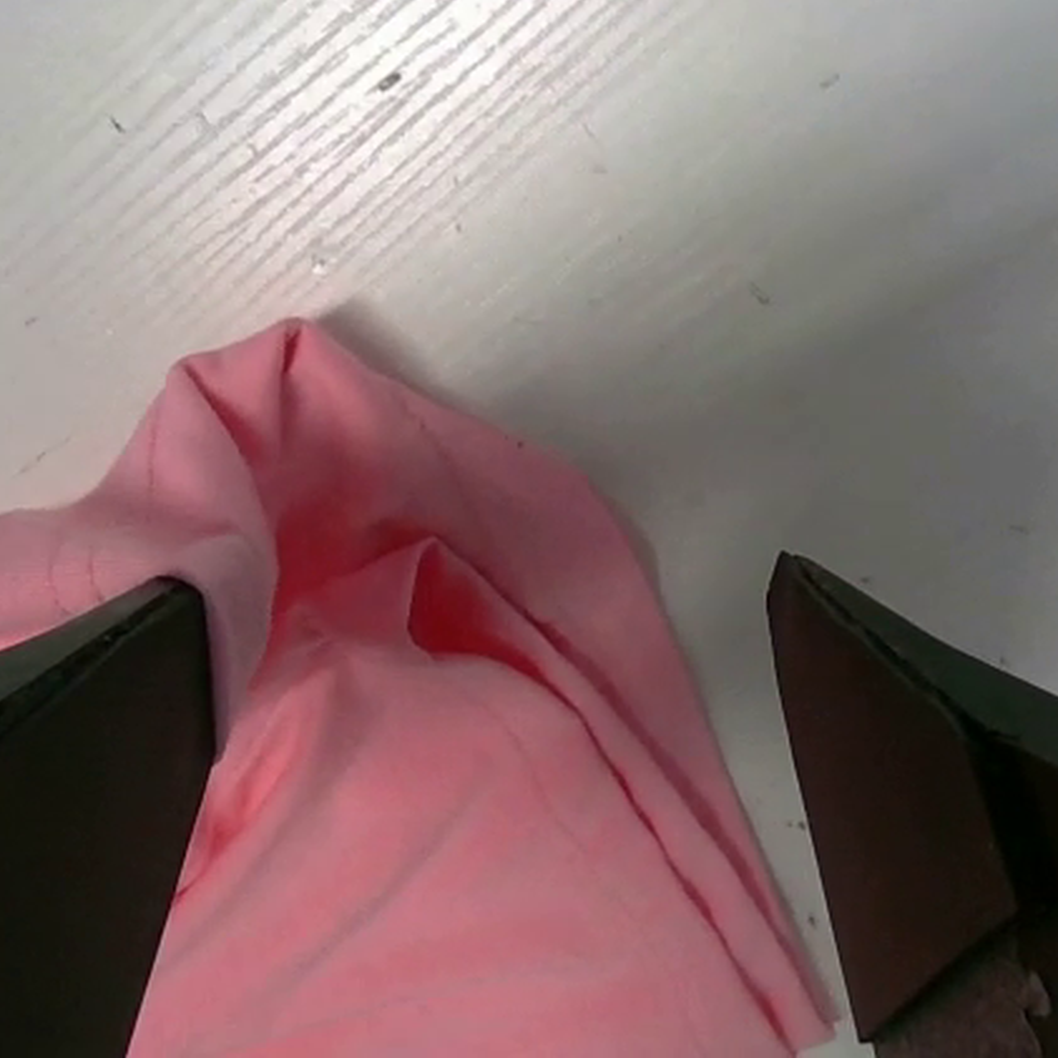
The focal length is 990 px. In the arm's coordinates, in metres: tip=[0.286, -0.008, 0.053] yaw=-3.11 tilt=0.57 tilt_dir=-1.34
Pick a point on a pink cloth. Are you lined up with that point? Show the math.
Pink cloth: pixel (473, 843)
Where the gripper would land: (545, 484)
Offset right in the image ≈ -0.016 m
Offset up in the image ≈ -0.082 m
Image right, in the arm's axes = (cos(yaw), sin(yaw)) = (cos(-3.11), sin(-3.11)) = (-1.000, -0.032)
Image up, in the arm's axes = (-sin(yaw), cos(yaw)) = (0.032, -1.000)
Move = offset right × image right + offset up × image up = -0.016 × (-1.000, -0.032) + (-0.082) × (0.032, -1.000) = (0.013, 0.083) m
Goal = tip + move = (0.286, -0.008) + (0.013, 0.083) = (0.299, 0.075) m
Length of the move = √(0.013² + 0.083²) = 0.084 m
Lined up (within 0.02 m)? 0.084 ≥ 0.02, so no
